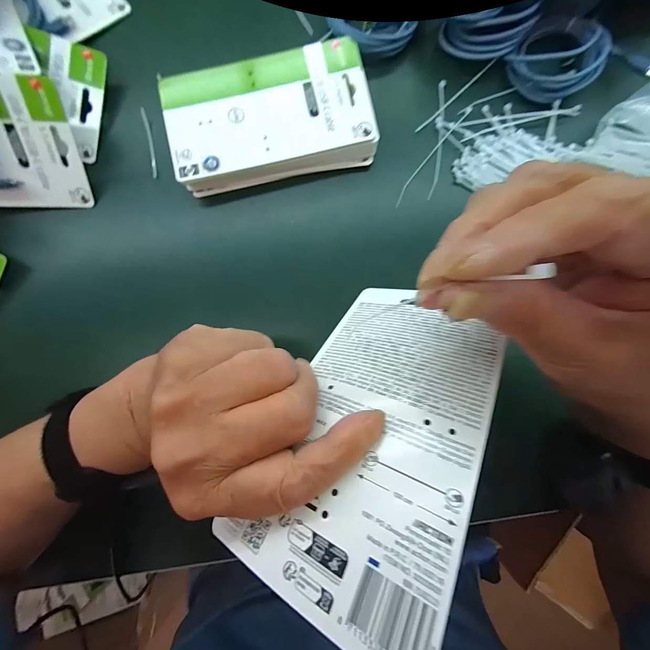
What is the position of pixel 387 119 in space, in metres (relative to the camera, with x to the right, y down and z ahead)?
(0.061, -0.202, 0.293)

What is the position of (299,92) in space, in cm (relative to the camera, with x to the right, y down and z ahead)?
(-2.3, -21.0, 26.8)

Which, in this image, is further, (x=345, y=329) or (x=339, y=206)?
(x=339, y=206)

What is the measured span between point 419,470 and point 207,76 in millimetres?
352

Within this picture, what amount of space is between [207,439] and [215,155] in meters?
0.247

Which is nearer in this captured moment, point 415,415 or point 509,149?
point 415,415

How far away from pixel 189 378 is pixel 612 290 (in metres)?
0.163

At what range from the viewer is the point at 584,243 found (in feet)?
0.284

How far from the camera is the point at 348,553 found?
11.3cm

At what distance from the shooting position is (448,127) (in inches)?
11.26

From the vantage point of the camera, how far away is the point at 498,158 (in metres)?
0.279

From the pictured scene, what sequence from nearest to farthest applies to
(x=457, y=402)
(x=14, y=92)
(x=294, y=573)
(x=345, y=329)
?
(x=294, y=573) < (x=457, y=402) < (x=345, y=329) < (x=14, y=92)

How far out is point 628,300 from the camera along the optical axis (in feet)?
0.335

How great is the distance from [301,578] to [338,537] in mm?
19

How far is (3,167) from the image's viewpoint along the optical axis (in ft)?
0.865

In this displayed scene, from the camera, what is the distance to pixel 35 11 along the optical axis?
0.278m

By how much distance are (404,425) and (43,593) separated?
0.820 meters

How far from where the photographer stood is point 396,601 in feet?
0.333

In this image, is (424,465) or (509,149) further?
(509,149)

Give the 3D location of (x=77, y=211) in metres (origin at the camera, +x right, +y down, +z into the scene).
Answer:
(-0.238, -0.110, 0.287)

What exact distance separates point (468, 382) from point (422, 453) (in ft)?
0.141

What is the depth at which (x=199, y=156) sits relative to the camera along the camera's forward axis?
0.864 feet

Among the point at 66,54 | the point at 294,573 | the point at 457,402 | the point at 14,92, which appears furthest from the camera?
the point at 66,54
